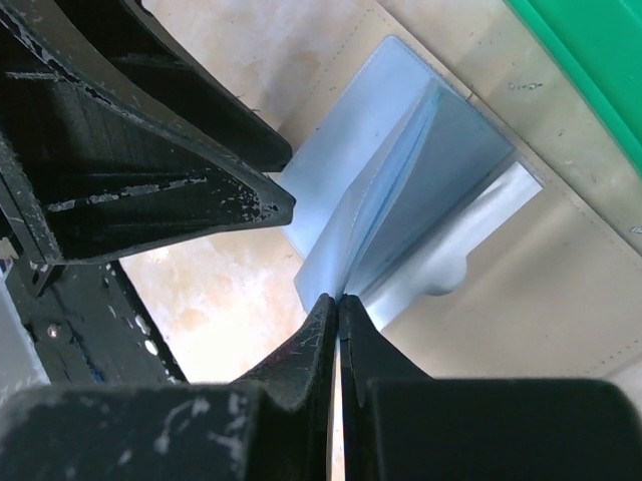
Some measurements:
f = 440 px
which is nearer, point 139,317 or point 64,49
Reply in plain English.

That's point 64,49.

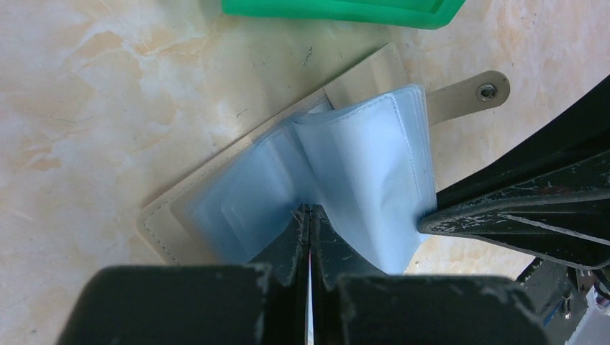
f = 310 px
which is nearer, point 490,57 or point 575,23
Reply in plain English.

That's point 490,57.

